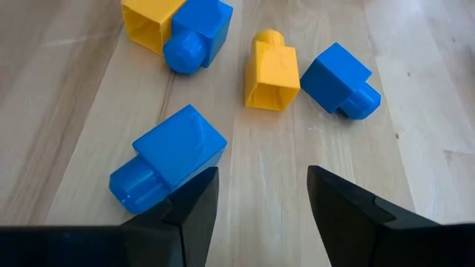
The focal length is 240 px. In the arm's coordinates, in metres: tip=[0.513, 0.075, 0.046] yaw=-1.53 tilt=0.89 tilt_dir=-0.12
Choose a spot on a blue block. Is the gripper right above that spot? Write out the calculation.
Blue block: pixel (170, 160)
Spot straight below the gripper: (242, 201)
Offset right in the image ≈ -0.043 m
Offset up in the image ≈ 0.010 m
Image right, in the arm's axes = (cos(yaw), sin(yaw)) = (cos(-1.53), sin(-1.53)) = (0.041, -0.999)
Image up, in the arm's axes = (-sin(yaw), cos(yaw)) = (0.999, 0.041)
Move = offset right * image right + offset up * image up = -0.043 * (0.041, -0.999) + 0.010 * (0.999, 0.041) = (0.008, 0.043) m
Goal = tip + move = (0.513, 0.075) + (0.008, 0.043) = (0.521, 0.118) m
Length of the move = sqrt(0.008^2 + 0.043^2) = 0.044 m
Lined up (within 0.02 m)? 0.044 >= 0.02, so no
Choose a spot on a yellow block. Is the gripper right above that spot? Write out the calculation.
Yellow block: pixel (271, 70)
Spot straight below the gripper: (242, 201)
Offset right in the image ≈ 0.013 m
Offset up in the image ≈ 0.079 m
Image right, in the arm's axes = (cos(yaw), sin(yaw)) = (cos(-1.53), sin(-1.53)) = (0.041, -0.999)
Image up, in the arm's axes = (-sin(yaw), cos(yaw)) = (0.999, 0.041)
Move = offset right * image right + offset up * image up = 0.013 * (0.041, -0.999) + 0.079 * (0.999, 0.041) = (0.079, -0.010) m
Goal = tip + move = (0.513, 0.075) + (0.079, -0.010) = (0.592, 0.065) m
Length of the move = sqrt(0.079^2 + (-0.010)^2) = 0.080 m
Lined up (within 0.02 m)? 0.080 >= 0.02, so no
